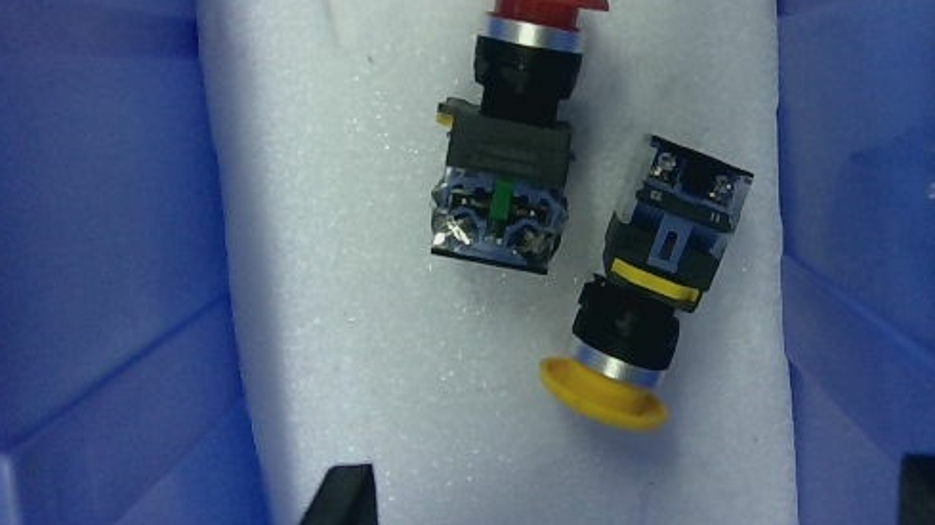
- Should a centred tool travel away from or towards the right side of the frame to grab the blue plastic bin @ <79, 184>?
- away from
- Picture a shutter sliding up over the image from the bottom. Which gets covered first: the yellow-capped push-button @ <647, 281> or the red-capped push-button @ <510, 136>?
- the yellow-capped push-button
